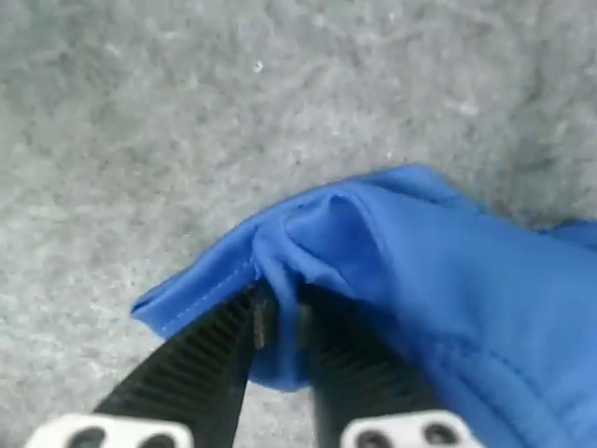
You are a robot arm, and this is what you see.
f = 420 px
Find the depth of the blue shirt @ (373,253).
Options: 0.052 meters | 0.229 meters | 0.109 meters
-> 0.109 meters
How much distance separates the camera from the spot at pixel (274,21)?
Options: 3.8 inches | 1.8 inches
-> 3.8 inches
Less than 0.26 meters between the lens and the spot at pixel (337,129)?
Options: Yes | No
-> Yes
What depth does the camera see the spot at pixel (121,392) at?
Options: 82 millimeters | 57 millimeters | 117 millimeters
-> 82 millimeters
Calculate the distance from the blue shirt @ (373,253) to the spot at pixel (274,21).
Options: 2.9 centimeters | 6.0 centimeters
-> 6.0 centimeters
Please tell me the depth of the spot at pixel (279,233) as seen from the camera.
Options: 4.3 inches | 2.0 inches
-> 4.3 inches
